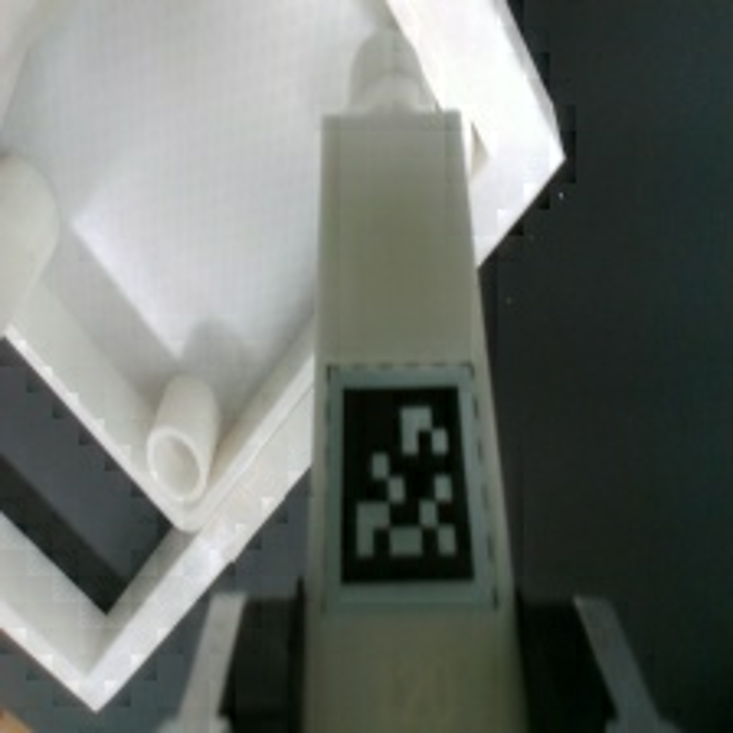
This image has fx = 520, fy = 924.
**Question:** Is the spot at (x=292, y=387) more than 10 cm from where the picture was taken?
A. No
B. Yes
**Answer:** B

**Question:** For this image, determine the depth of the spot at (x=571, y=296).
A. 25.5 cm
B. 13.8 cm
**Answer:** A

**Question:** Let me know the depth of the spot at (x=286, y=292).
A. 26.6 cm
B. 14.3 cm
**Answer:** A

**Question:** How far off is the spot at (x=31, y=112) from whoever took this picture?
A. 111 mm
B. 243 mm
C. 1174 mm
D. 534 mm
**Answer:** B

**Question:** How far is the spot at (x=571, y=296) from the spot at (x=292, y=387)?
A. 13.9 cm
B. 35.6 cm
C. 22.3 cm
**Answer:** A

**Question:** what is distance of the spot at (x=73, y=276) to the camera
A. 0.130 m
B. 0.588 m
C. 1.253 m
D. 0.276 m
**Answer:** D

